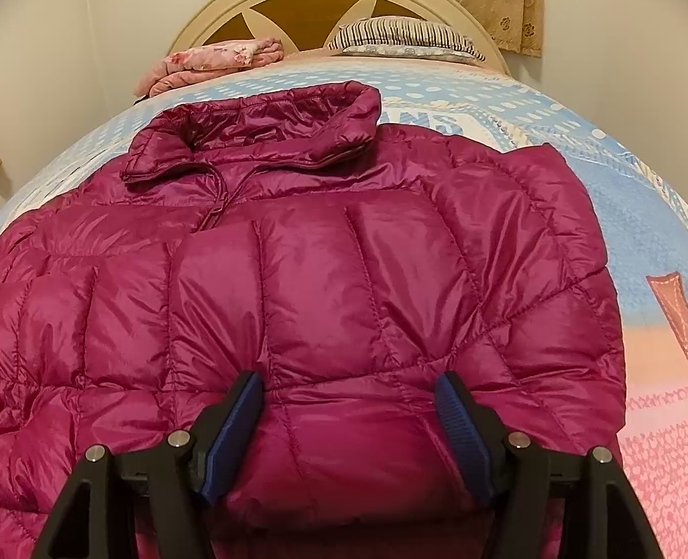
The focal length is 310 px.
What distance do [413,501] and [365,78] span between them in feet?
2.320

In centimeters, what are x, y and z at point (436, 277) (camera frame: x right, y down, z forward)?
(4.0, -0.1, 13.1)

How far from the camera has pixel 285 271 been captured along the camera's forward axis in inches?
5.09

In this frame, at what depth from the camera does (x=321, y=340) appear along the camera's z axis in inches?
4.56

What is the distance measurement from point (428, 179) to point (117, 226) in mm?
201

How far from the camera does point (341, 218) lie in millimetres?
152

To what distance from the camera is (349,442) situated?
9.6cm

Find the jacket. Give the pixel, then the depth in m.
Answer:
(292, 291), 0.124 m

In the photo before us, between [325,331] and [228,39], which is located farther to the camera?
[228,39]

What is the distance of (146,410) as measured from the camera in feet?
0.306

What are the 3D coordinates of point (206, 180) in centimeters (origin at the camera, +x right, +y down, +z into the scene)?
(-10.4, -7.6, 21.0)

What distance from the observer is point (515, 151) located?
16.5 cm

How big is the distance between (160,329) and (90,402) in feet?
0.158

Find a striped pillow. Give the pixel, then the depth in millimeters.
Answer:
[405,40], 951 millimeters

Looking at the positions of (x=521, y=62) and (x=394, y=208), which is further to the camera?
(x=521, y=62)

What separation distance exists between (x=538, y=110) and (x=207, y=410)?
0.670 metres

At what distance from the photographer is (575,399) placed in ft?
0.311

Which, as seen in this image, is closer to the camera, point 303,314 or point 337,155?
point 303,314

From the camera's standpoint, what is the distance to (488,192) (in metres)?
0.146
